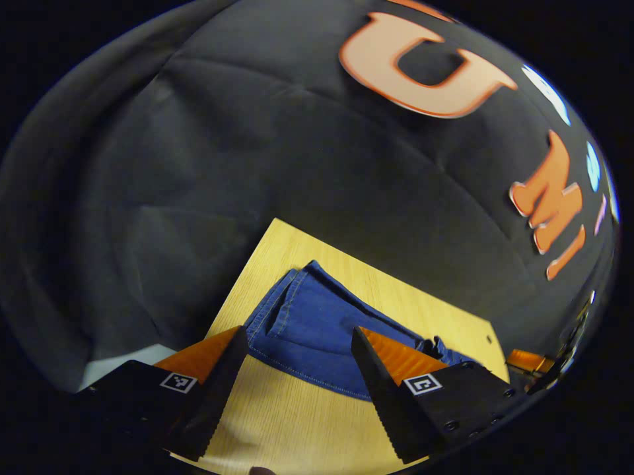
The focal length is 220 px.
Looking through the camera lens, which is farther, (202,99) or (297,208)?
(297,208)

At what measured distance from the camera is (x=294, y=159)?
1.321 feet

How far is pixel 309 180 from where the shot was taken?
43.5 centimetres

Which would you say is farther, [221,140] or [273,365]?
[221,140]

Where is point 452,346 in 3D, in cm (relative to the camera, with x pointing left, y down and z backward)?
(-38.3, 33.6, -42.1)

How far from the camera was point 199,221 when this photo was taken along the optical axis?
0.471 m

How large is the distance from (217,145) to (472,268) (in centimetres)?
76.7

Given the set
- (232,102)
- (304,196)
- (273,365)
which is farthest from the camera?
(304,196)

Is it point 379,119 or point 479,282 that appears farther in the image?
point 479,282

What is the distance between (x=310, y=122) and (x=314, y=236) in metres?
0.310

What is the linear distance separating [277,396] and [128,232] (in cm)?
55.2

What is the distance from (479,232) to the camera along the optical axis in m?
0.435

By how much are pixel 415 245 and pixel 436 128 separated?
0.331 m

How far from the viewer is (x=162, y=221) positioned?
0.439 m

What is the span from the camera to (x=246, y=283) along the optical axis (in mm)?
316

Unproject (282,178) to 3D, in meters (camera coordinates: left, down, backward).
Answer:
(0.071, -0.144, -0.431)

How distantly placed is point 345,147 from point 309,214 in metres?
0.194

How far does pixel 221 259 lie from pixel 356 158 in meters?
0.449

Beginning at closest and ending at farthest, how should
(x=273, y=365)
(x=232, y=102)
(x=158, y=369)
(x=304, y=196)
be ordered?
(x=158, y=369) < (x=273, y=365) < (x=232, y=102) < (x=304, y=196)

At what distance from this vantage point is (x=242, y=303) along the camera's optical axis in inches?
11.08

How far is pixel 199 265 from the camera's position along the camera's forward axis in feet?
1.655

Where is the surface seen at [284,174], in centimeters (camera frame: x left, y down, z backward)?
(6.6, -15.2, -42.5)

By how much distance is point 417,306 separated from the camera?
0.510 metres
